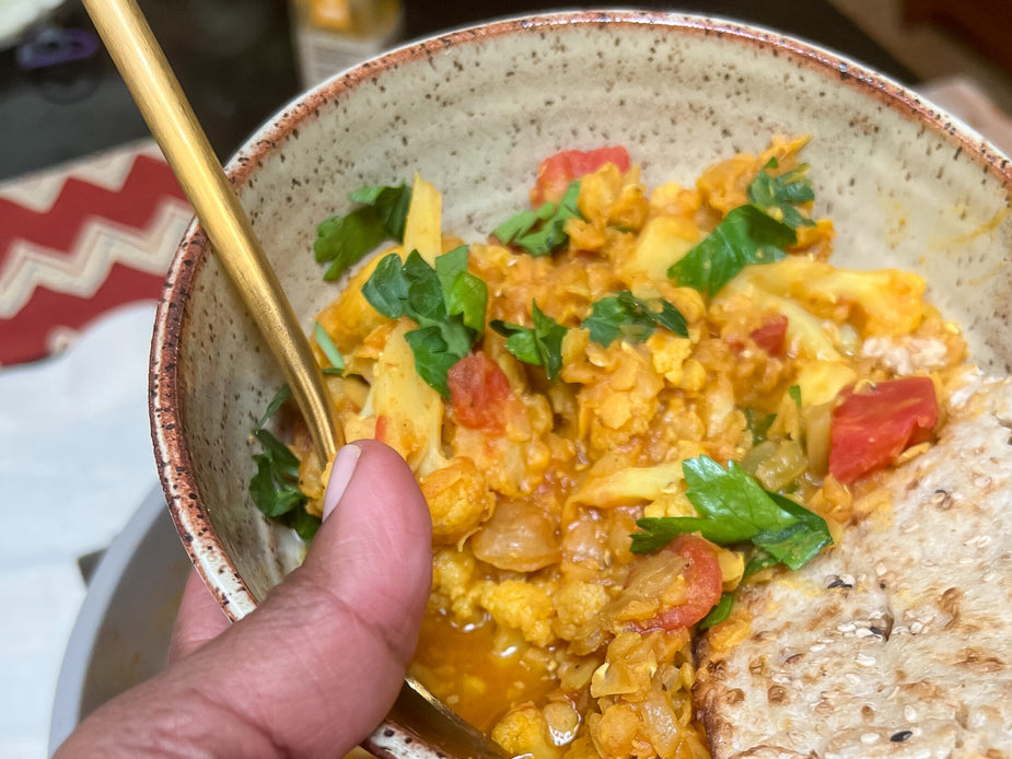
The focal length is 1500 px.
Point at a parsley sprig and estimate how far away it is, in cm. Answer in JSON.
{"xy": [739, 518], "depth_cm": 25.3}
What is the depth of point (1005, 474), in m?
0.248
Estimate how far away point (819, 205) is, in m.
0.292
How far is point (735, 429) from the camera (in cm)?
26.5
